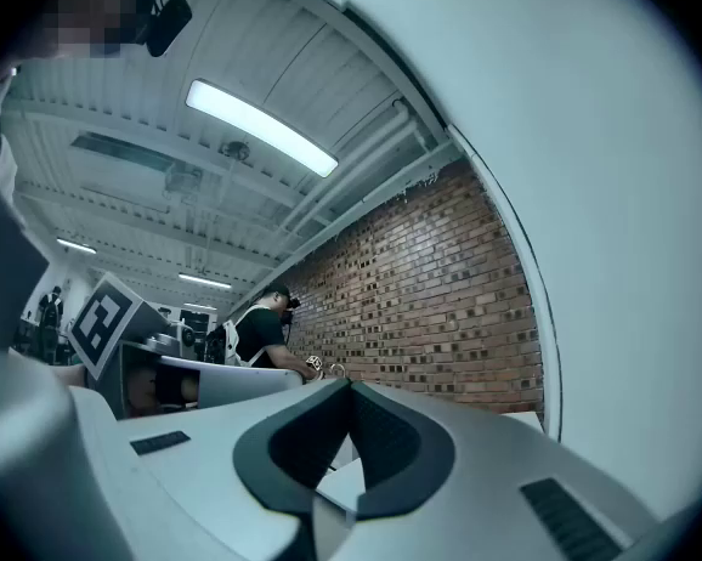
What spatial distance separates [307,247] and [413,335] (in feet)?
6.230

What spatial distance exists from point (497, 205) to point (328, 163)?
1.202 meters

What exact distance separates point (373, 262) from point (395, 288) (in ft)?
1.113

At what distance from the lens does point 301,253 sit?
8.582 feet

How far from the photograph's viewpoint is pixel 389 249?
148.1cm

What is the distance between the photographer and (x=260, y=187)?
1639mm

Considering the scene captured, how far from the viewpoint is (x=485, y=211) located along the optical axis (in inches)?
38.57

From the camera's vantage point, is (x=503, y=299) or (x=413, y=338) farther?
(x=413, y=338)

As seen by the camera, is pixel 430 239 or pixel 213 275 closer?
pixel 430 239

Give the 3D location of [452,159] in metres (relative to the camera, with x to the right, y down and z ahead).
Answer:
(0.806, -0.988, 1.224)

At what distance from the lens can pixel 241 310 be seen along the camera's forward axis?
4490 mm

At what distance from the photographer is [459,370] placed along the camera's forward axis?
87.2cm

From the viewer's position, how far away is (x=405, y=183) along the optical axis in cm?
152.4

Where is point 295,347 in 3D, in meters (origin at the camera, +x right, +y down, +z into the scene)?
(-0.692, 0.834, 2.150)

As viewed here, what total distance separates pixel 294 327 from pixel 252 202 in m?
1.673

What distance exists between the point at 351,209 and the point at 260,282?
2.960m

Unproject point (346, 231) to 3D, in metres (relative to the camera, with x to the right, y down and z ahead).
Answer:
(-0.047, -0.535, 1.962)

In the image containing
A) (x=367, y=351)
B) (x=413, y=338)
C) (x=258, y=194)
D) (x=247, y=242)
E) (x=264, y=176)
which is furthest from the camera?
(x=247, y=242)

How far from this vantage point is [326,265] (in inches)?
82.08

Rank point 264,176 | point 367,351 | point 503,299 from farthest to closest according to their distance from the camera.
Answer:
point 264,176 → point 367,351 → point 503,299

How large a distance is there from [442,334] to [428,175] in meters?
1.272

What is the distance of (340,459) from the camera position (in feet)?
2.233

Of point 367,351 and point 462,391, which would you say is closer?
point 462,391
